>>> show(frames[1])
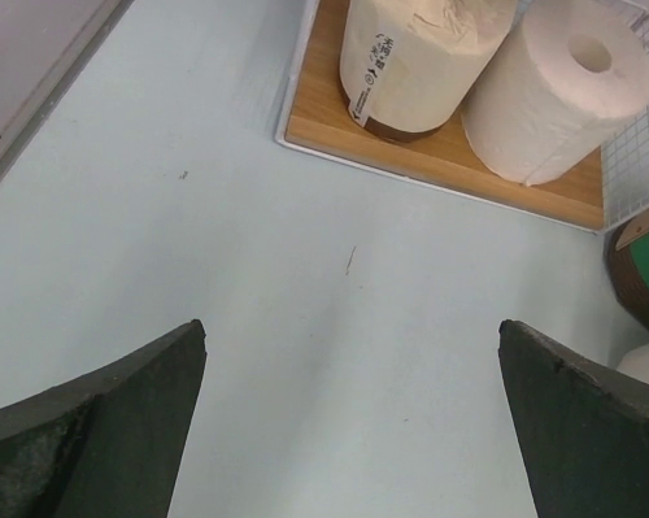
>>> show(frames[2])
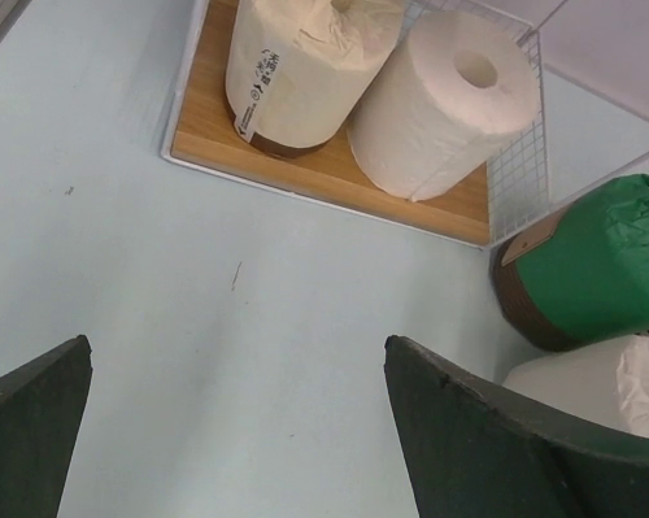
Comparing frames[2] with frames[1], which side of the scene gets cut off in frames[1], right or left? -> right
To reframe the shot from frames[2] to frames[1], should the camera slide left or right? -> left
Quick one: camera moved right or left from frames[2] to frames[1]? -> left
